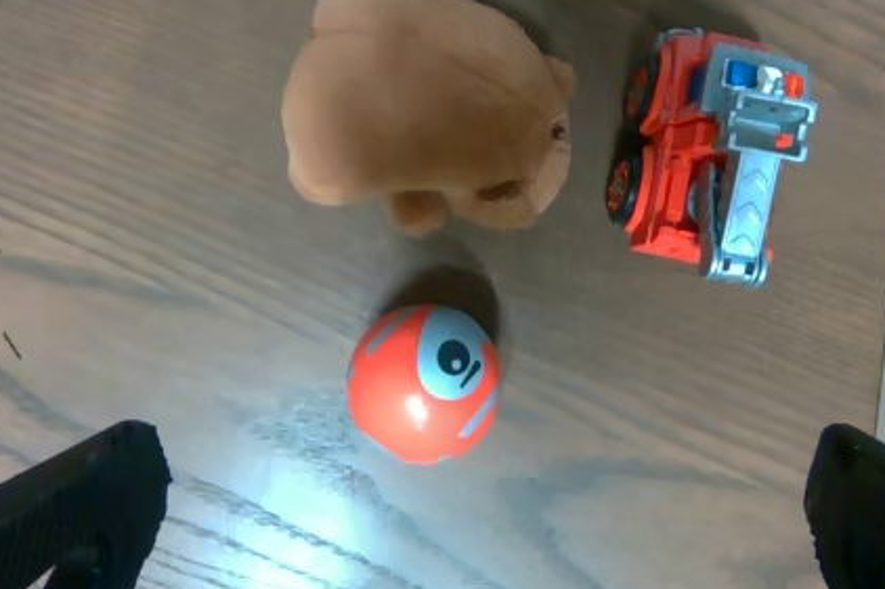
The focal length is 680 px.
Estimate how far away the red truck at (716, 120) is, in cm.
24.8
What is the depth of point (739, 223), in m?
0.225
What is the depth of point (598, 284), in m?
0.300
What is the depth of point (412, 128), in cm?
21.9
